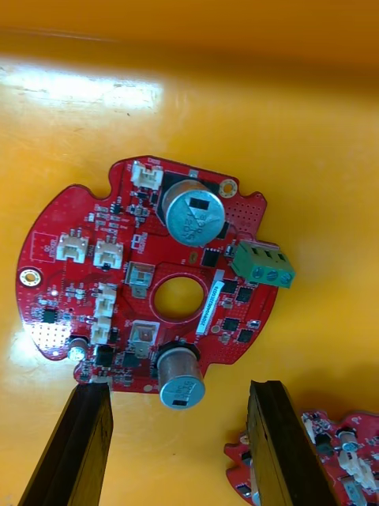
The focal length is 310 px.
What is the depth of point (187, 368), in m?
0.109
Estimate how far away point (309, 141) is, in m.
0.100
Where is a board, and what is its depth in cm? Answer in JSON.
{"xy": [127, 238], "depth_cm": 10.0}
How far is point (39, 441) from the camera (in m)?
0.145
